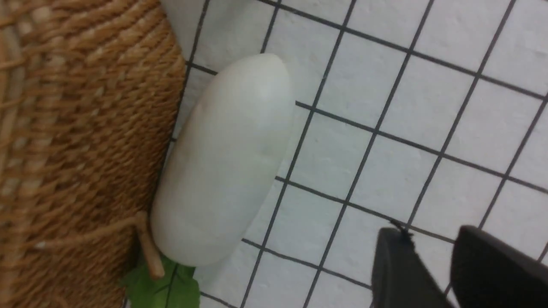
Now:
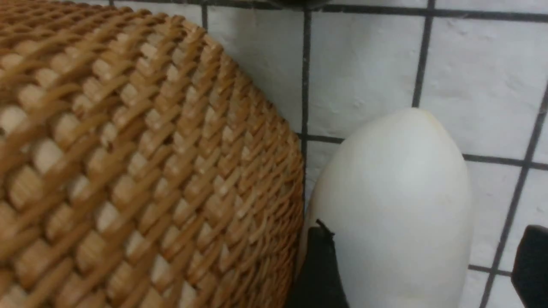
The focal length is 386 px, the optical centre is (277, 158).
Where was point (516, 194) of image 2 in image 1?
[306, 127]
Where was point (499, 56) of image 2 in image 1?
[308, 40]
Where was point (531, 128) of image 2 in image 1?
[318, 87]
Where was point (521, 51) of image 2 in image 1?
[319, 40]
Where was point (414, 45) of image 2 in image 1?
[266, 21]
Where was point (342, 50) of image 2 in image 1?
[226, 13]
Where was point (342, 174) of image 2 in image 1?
[206, 83]
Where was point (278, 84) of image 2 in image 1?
[182, 23]
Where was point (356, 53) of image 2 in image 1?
[234, 17]
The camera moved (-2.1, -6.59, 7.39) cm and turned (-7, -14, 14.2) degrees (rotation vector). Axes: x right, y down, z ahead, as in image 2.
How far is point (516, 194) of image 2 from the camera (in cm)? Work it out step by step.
In image 1: (306, 127)
Lens distortion: small
Without the rotation = (306, 127) rotated by (7, 14, -14.2) degrees = (390, 58)
Parallax in y = 58 - 194 = -136 px
Pixels from centre = 58 - 158 = -100 px
Depth = (focal length · move down - pixels from centre · move ahead) / parallax = (386 · (-6.59) - (-100) · 7.39) / (-136) = (-2543.74 - (-739)) / (-136) = -1804.74 / (-136) = 13.3 cm
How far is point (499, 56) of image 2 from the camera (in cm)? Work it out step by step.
In image 1: (308, 40)
Lens distortion: small
Without the rotation = (308, 40) rotated by (7, 14, -14.2) degrees = (370, -37)
Parallax in x = 370 - 499 = -129 px
Pixels from centre = 370 - 277 = 93 px
Depth = (focal length · move right - pixels from centre · move ahead) / parallax = (386 · (-2.1) - 93 · 7.39) / (-129) = (-810.6 - 687.27) / (-129) = -1497.87 / (-129) = 11.6 cm
